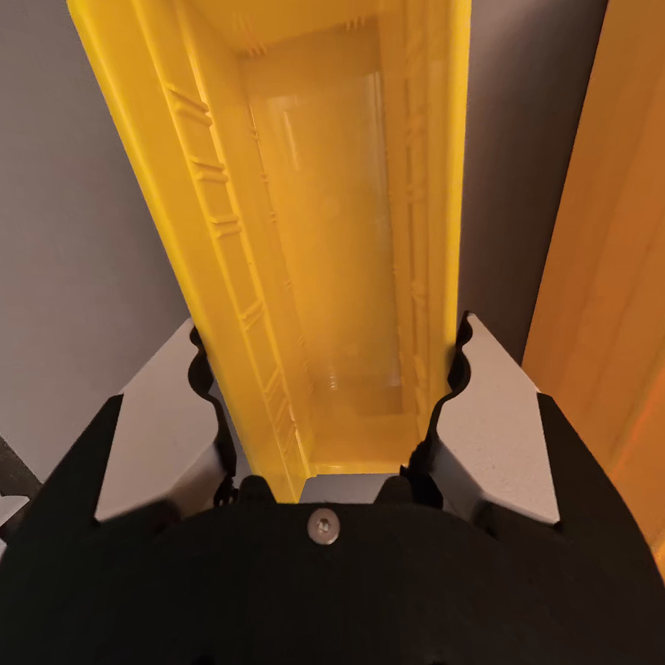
Need depth of pixel (189,185) from the camera. Round it.
=> Around 4 inches.
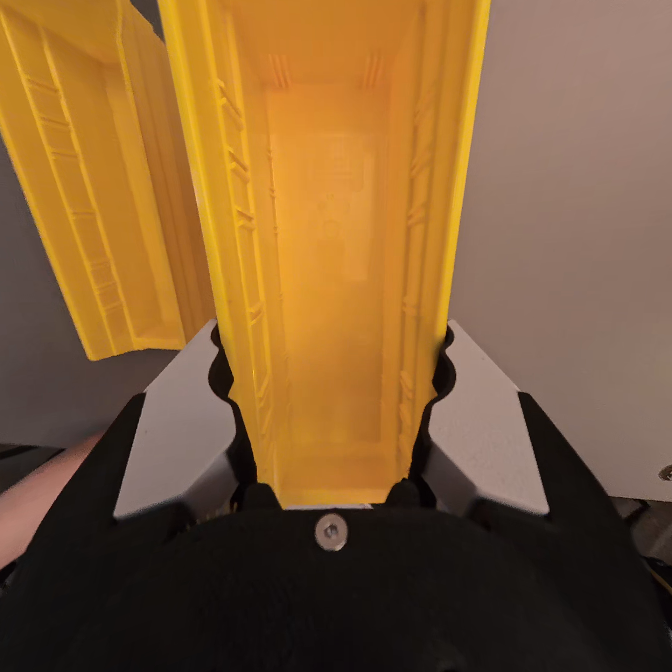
Need depth of pixel (656,331) from the camera. Round it.
=> Around 14 inches.
